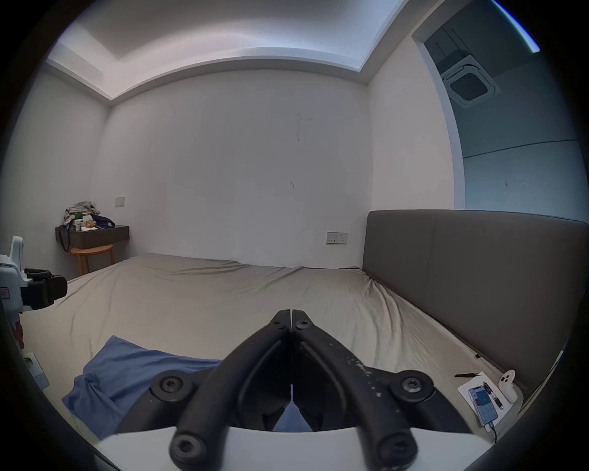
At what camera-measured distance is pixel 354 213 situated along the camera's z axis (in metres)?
1.371

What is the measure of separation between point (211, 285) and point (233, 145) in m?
1.074

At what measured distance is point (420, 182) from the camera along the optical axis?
79.4 centimetres

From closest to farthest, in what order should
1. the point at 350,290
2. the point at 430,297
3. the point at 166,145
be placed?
the point at 430,297 → the point at 350,290 → the point at 166,145

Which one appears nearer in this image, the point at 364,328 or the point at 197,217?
the point at 364,328

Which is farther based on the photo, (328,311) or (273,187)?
(273,187)

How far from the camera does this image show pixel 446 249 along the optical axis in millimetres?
550

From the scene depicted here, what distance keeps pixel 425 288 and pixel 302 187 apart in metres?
1.072

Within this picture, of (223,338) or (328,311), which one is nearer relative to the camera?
(223,338)

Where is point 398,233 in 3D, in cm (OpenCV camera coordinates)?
(62.1, -1.4, 92.0)

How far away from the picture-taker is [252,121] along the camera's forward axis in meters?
1.222

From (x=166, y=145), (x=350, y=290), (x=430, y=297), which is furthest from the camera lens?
(x=166, y=145)

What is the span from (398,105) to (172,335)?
177.3 cm

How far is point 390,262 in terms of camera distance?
3.224ft

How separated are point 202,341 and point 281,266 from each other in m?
0.956

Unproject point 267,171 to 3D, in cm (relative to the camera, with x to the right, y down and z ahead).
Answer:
(-20.9, -50.3, 128.4)

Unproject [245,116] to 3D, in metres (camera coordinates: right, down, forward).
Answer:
(-0.417, -1.012, 1.211)

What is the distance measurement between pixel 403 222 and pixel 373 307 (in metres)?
0.511

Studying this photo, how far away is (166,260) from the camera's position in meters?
1.141

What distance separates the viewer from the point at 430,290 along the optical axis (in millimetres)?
619

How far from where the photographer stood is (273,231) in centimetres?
133.9

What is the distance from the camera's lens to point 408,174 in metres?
0.894

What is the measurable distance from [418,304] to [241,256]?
48.93 inches
